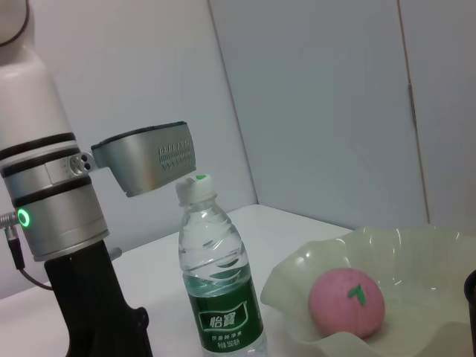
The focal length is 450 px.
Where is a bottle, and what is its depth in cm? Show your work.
Position in the image: (219, 282)
Edges: (183, 277), (248, 262)
Span in pixels = √((248 - 183)² + (277 - 262)²) = 67 px
True span ≈ 5.9 cm
Depth = focal length · true span / span in pixels = 450 · 5.9 / 67 = 39.6 cm
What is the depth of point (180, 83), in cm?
83.1
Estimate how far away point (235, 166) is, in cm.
88.8
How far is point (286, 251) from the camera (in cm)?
64.3
